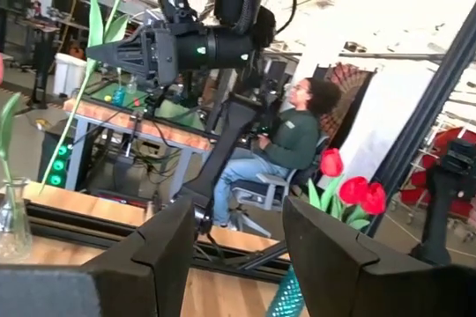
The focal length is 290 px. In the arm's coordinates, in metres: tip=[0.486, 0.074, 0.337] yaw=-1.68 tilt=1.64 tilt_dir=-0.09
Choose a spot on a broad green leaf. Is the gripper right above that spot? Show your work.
Broad green leaf: pixel (7, 113)
Spot straight below the gripper: below the image
Offset right in the image ≈ -0.269 m
Offset up in the image ≈ 0.266 m
Image right, in the arm's axes = (cos(yaw), sin(yaw)) = (cos(-1.68), sin(-1.68)) = (-0.109, -0.994)
Image up, in the arm's axes = (-sin(yaw), cos(yaw)) = (0.994, -0.109)
Move = offset right * image right + offset up * image up = -0.269 * (-0.109, -0.994) + 0.266 * (0.994, -0.109) = (0.294, 0.238) m
Goal = tip + move = (0.486, 0.074) + (0.294, 0.238) = (0.780, 0.312) m
Distance to move = sqrt(0.294^2 + 0.238^2) = 0.378 m
Lined up (within 0.02 m)? 0.378 >= 0.02, so no
